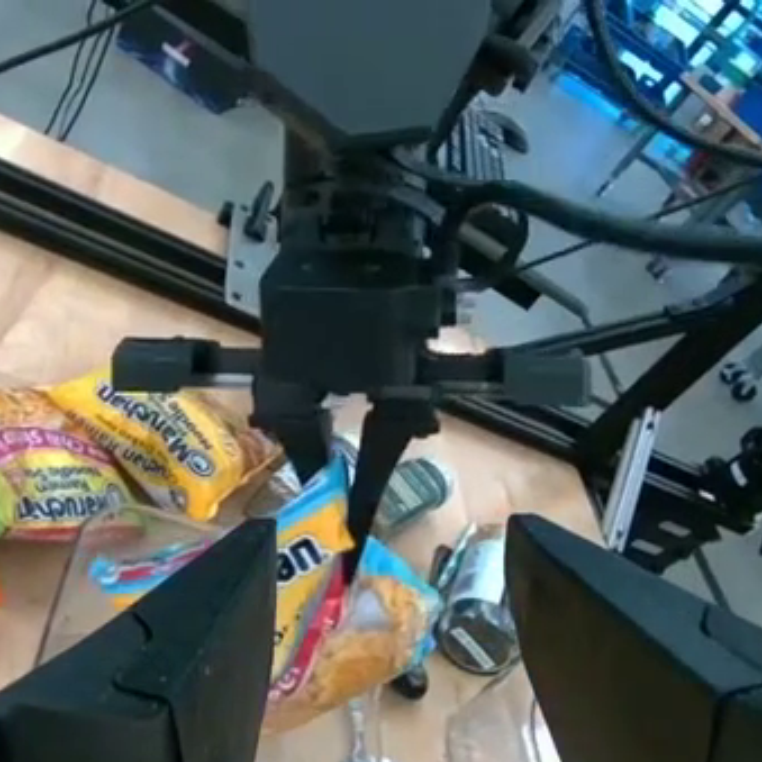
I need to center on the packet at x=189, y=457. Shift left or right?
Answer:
left
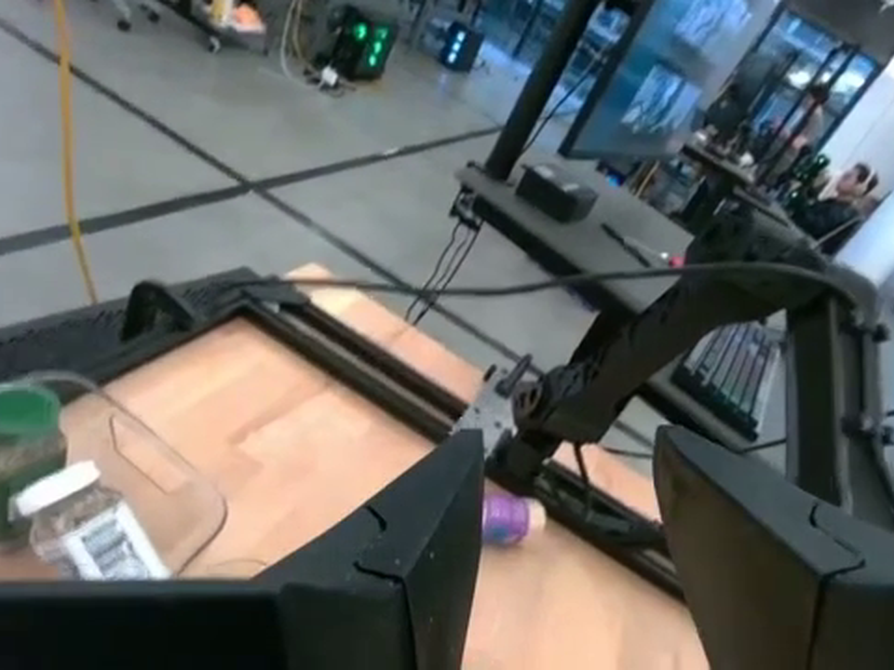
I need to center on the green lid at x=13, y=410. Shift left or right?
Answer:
left
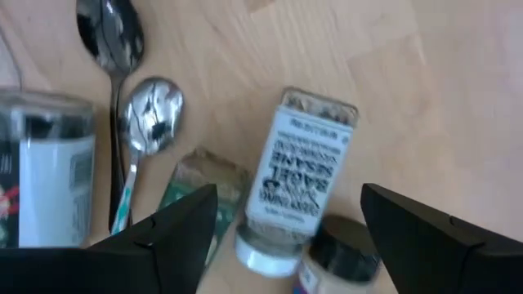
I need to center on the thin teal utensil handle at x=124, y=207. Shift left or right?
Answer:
left
